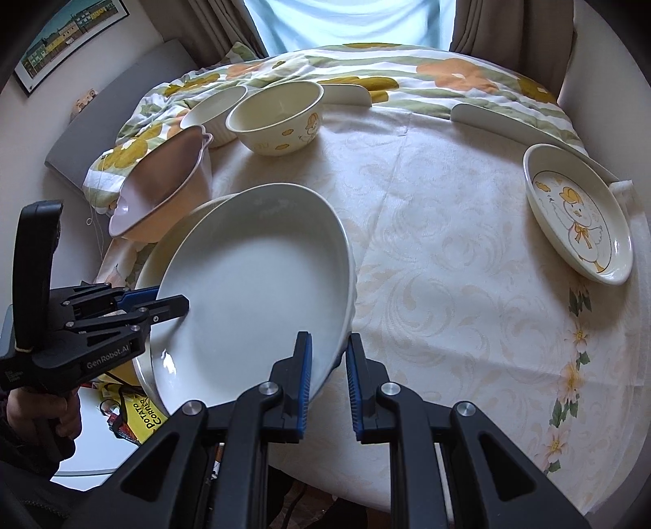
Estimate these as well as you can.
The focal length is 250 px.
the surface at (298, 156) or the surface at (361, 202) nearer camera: The surface at (361, 202)
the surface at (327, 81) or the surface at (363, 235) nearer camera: The surface at (363, 235)
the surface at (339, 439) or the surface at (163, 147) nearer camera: The surface at (339, 439)
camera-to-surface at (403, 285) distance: 0.18m
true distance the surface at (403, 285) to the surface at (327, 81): 0.78m
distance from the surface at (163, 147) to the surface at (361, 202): 0.26m
